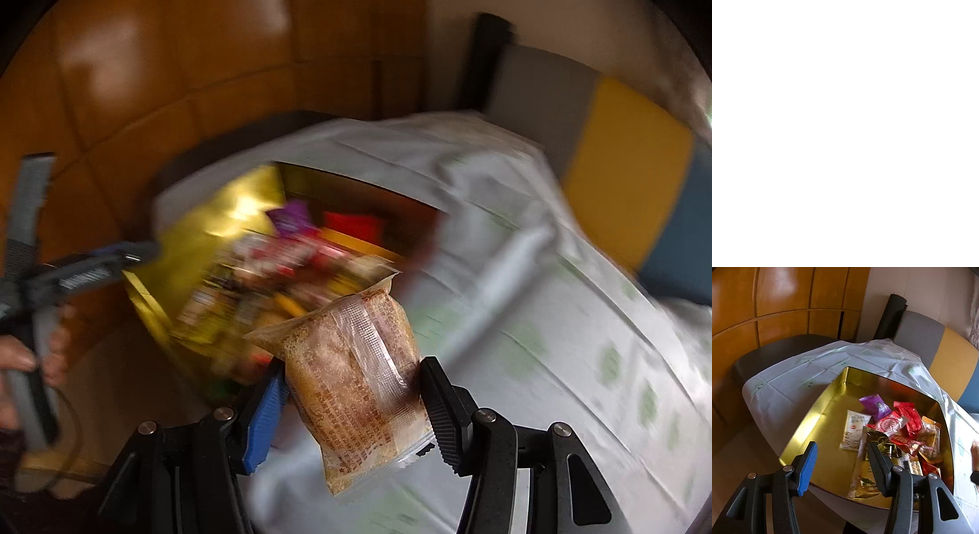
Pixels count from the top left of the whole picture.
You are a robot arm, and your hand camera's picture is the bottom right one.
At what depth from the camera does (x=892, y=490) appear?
5.8 centimetres

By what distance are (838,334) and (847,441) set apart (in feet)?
3.763

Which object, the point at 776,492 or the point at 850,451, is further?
the point at 850,451

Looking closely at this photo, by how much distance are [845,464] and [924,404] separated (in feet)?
0.864

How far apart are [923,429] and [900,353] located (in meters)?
0.605

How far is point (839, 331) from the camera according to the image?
1.094m

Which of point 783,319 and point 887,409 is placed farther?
point 783,319

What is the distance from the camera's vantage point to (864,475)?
15.7cm

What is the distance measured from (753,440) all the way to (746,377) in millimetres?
630

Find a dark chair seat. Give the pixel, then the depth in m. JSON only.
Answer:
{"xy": [779, 349], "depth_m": 0.497}

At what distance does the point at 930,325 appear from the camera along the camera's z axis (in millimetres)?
715

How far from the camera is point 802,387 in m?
0.313

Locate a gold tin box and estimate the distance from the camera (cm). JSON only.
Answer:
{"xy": [812, 417], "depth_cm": 21.2}

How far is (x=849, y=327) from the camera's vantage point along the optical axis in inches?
46.76

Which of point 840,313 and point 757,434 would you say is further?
point 840,313

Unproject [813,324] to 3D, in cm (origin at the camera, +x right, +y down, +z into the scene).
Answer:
(-23.3, -57.4, 79.9)

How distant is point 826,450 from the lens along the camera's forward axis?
0.652ft

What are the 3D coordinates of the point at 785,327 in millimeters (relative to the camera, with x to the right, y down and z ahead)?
(-363, -467, 628)

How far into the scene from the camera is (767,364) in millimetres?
387
